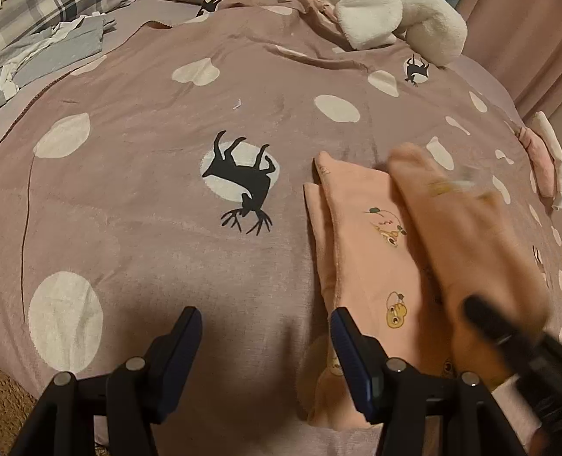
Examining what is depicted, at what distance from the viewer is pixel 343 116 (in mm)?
325

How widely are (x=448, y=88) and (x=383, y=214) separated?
0.539 metres

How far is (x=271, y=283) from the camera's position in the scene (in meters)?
0.181

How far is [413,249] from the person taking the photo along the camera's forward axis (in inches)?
7.89

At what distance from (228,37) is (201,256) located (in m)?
0.392

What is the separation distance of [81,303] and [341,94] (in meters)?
0.403

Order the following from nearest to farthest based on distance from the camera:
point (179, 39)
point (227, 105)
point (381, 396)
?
1. point (381, 396)
2. point (227, 105)
3. point (179, 39)

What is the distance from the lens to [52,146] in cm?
18.3

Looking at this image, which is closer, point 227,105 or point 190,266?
point 190,266

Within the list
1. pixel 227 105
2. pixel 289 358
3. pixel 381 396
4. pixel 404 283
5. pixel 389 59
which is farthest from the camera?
pixel 389 59

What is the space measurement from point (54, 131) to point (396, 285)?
0.355m

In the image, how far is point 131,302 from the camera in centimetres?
14.8

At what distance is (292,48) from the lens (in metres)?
0.405

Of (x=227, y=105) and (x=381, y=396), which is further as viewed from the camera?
(x=227, y=105)

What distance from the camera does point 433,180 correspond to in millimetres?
213

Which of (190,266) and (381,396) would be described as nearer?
(381,396)

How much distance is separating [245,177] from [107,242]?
0.124 meters

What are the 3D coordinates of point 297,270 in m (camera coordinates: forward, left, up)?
(0.192, -0.012, -0.031)

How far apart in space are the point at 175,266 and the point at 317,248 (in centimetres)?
10.5

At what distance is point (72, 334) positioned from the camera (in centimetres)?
12.3

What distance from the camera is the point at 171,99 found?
255 millimetres

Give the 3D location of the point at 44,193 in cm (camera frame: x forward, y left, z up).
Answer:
(16.0, 20.2, 3.4)

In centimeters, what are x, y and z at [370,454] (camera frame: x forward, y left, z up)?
(13.5, -6.9, -16.5)
